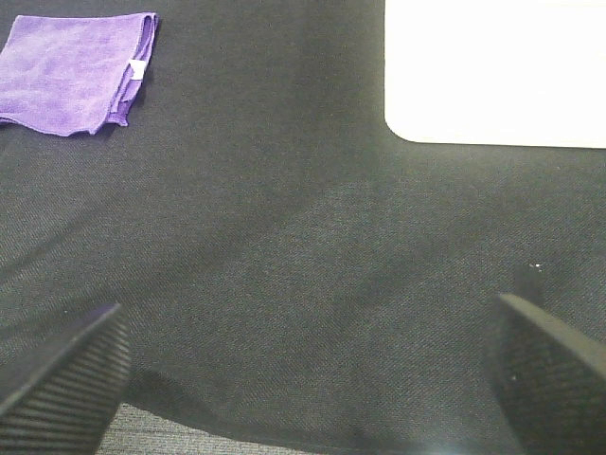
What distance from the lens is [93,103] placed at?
0.45 meters

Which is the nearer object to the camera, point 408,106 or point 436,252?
point 436,252

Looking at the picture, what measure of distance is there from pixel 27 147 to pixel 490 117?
0.42 metres

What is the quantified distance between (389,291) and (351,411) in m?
0.09

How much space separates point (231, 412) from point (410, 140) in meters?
0.26

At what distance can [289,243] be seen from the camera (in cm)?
37.2

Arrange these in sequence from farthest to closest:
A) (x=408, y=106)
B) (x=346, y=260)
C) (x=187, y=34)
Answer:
(x=187, y=34), (x=408, y=106), (x=346, y=260)

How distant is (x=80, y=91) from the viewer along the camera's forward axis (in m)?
0.46

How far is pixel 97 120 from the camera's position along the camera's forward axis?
44.1cm

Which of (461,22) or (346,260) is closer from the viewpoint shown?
(346,260)

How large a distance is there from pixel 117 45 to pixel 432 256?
379 millimetres

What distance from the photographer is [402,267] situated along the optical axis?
35.7 cm

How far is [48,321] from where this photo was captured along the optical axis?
0.34 metres

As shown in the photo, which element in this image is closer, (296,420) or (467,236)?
(296,420)

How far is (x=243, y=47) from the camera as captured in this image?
495mm

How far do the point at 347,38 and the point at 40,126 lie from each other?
0.31 m

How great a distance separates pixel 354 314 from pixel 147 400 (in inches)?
5.90

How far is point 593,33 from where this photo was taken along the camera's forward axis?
0.46m

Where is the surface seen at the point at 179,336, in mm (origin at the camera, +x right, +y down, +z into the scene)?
(-87, 88, 335)

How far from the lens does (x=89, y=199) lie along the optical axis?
0.40 metres

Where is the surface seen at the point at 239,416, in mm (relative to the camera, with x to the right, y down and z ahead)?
(-41, 132, 306)

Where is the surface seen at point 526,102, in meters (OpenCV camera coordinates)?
(0.200, -0.097, 0.427)

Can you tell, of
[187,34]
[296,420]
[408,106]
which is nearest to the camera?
[296,420]
